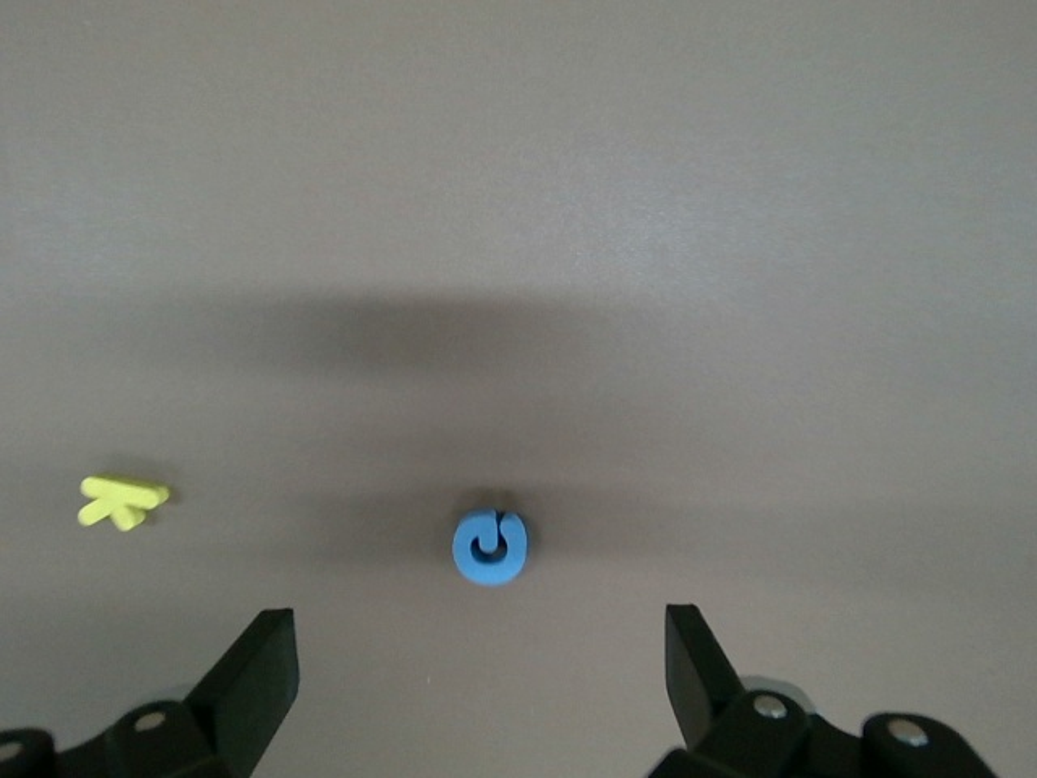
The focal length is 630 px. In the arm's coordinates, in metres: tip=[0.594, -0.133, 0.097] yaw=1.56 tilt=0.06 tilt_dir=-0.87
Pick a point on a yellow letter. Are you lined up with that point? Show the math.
Yellow letter: at (122, 503)
Where the gripper would land: (505, 493)
Gap right in the picture ≈ -0.164 m
Gap up in the picture ≈ -0.003 m
Picture right, in the arm's axes = (cos(yaw), sin(yaw)) = (cos(1.56), sin(1.56)) = (0.011, 1.000)
Picture up, in the arm's axes = (-sin(yaw), cos(yaw)) = (-1.000, 0.011)
Move = gap right × picture right + gap up × picture up = -0.164 × (0.011, 1.000) + (-0.003) × (-1.000, 0.011) = (0.001, -0.164) m
Target = tip + move = (0.594, -0.133) + (0.001, -0.164) = (0.595, -0.297) m
Length of the move = √(0.001² + (-0.164)²) = 0.164 m
Lined up (within 0.02 m)? 0.164 ≥ 0.02, so no
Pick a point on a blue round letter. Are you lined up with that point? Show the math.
Blue round letter: at (488, 547)
Where the gripper would land: (505, 493)
Gap right in the picture ≈ -0.007 m
Gap up in the picture ≈ -0.022 m
Picture right, in the arm's axes = (cos(yaw), sin(yaw)) = (cos(1.56), sin(1.56)) = (0.011, 1.000)
Picture up, in the arm's axes = (-sin(yaw), cos(yaw)) = (-1.000, 0.011)
Move = gap right × picture right + gap up × picture up = -0.007 × (0.011, 1.000) + (-0.022) × (-1.000, 0.011) = (0.022, -0.007) m
Target = tip + move = (0.594, -0.133) + (0.022, -0.007) = (0.616, -0.140) m
Length of the move = √(0.022² + (-0.007)²) = 0.023 m
Lined up (within 0.02 m)? 0.023 ≥ 0.02, so no
